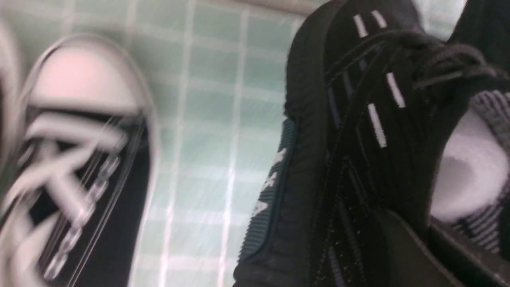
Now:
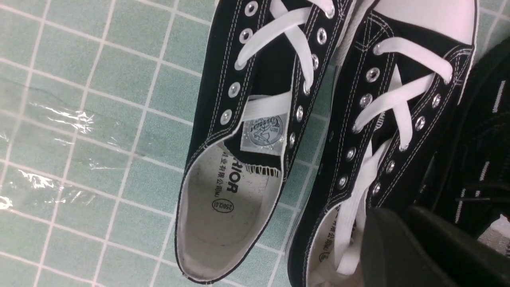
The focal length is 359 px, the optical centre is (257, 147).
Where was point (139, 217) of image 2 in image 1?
out of view
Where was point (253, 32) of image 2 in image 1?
out of view
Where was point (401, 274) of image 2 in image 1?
on the gripper
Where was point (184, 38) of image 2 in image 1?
out of view
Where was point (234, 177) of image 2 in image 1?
out of view
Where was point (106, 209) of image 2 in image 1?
out of view
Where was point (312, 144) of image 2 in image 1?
hidden
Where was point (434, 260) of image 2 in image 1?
on the gripper
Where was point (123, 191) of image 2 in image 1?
out of view
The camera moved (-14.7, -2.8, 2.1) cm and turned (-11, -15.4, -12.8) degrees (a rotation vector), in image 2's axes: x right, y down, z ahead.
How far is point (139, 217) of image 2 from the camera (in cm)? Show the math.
Match in image 1: out of view, so can't triangulate
Estimated depth ≈ 31.2 cm
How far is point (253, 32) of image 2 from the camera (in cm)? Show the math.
Match in image 1: out of view, so can't triangulate
Estimated depth ≈ 21.9 cm
